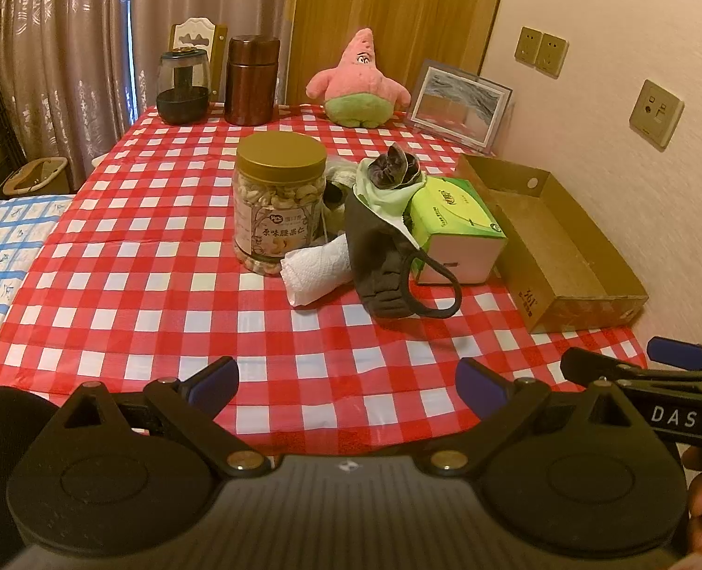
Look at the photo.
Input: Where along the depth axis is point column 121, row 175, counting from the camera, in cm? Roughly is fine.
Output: Point column 121, row 175 sits about 47 centimetres away.
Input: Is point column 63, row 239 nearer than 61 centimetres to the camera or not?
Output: Yep.
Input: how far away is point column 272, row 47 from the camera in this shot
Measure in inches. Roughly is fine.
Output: Close to 23 inches.
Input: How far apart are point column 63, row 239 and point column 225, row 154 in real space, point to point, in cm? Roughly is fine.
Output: They're about 32 centimetres apart.
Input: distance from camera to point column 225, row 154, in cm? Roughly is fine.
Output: I'd estimate 56 centimetres.
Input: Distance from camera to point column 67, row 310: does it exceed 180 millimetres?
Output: Yep.
